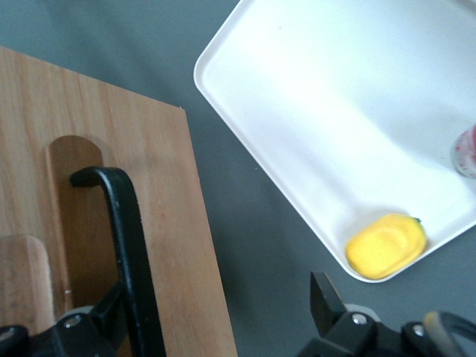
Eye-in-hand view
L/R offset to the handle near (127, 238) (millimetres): left: 37
